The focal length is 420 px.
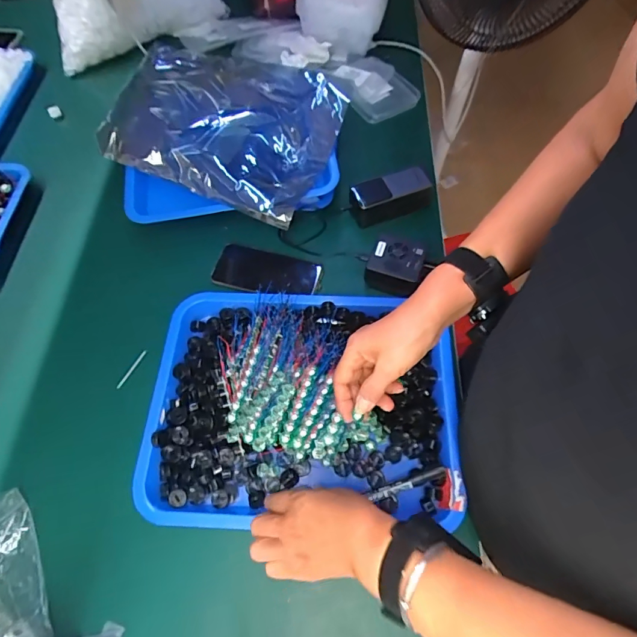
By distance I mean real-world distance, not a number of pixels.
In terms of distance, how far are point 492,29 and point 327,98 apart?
12.42 inches

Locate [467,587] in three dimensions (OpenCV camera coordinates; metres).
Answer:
(0.100, 0.181, 0.280)

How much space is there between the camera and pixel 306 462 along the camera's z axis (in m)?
0.512

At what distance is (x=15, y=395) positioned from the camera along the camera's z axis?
0.742m

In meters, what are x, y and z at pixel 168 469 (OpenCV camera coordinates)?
(-0.180, 0.181, 0.499)

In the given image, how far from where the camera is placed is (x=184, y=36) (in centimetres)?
78.7

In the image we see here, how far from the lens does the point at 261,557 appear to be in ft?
1.279

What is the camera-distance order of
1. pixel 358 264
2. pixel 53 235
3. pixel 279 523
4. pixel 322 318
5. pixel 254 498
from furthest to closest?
pixel 53 235 > pixel 358 264 > pixel 322 318 > pixel 254 498 > pixel 279 523

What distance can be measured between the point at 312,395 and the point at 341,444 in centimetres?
6.7

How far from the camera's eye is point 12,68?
80.7cm

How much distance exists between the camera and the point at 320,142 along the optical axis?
25.84 inches

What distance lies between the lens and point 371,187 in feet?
2.161

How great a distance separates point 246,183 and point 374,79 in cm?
40.7

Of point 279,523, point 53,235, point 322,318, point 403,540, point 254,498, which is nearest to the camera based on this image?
point 403,540

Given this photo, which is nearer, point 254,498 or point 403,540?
point 403,540

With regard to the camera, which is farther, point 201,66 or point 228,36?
point 228,36

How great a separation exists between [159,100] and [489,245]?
0.580 meters

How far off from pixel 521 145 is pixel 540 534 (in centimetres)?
171.1

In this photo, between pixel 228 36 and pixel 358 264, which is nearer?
pixel 358 264

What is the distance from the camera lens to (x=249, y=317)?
23.34 inches

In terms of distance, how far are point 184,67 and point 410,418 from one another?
2.015ft

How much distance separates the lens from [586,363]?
22.9 cm

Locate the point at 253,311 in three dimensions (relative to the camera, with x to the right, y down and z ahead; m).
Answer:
(-0.092, -0.010, 0.594)
